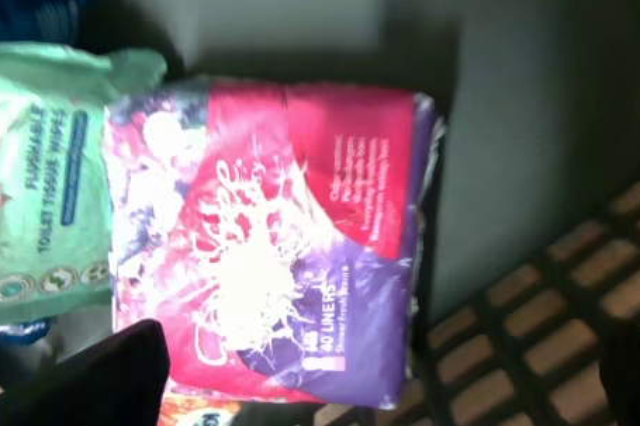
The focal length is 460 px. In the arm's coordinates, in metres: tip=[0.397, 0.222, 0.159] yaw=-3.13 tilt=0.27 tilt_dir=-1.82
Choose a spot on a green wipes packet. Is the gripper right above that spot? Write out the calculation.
Green wipes packet: at (20, 94)
Where the gripper would land: (364, 233)
Gap right in the picture ≈ -0.122 m
Gap up in the picture ≈ 0.051 m
Picture right, in the arm's axes = (cos(yaw), sin(yaw)) = (cos(-3.13), sin(-3.13)) = (-1.000, -0.012)
Picture up, in the arm's axes = (-sin(yaw), cos(yaw)) = (0.012, -1.000)
Move = gap right × picture right + gap up × picture up = -0.122 × (-1.000, -0.012) + 0.051 × (0.012, -1.000) = (0.123, -0.050) m
New position = tip + move = (0.397, 0.222) + (0.123, -0.050) = (0.520, 0.172) m
Length of the move = √(0.123² + (-0.050)²) = 0.133 m
Lined up (within 0.02 m)? 0.133 ≥ 0.02, so no
